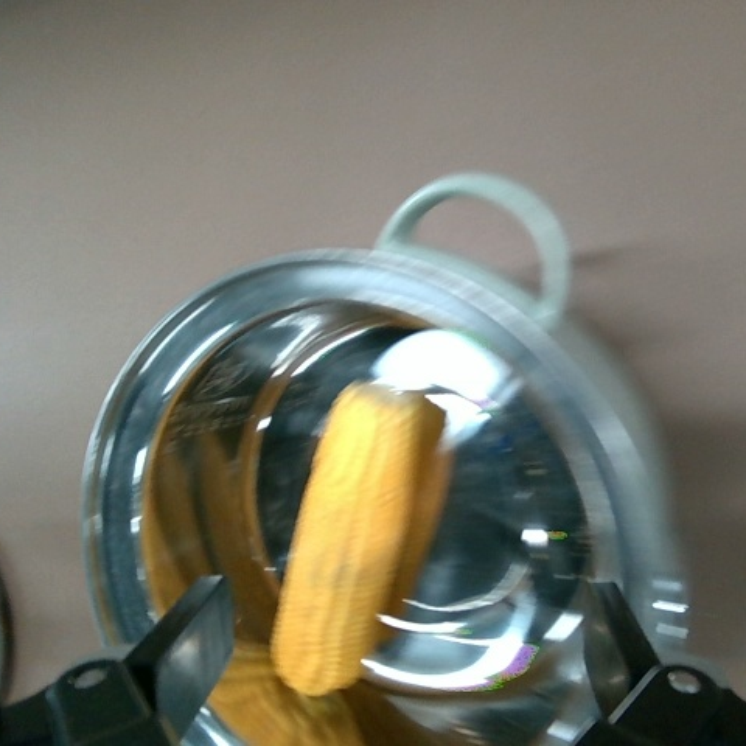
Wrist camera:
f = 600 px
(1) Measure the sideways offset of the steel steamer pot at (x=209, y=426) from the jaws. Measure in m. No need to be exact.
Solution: 0.10 metres left
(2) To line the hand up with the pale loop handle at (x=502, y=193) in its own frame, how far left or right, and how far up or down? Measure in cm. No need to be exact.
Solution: 4 centimetres right, 14 centimetres up
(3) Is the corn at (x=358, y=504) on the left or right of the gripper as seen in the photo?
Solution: Left
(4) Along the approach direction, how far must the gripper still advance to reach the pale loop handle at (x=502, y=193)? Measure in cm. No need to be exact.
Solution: About 19 centimetres
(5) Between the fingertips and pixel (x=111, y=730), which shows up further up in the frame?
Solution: The fingertips
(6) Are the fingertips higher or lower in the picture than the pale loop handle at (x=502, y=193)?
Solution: Lower
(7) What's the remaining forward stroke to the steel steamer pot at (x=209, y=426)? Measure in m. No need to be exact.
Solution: About 0.11 metres
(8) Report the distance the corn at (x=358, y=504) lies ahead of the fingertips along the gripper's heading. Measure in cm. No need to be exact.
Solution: About 6 centimetres
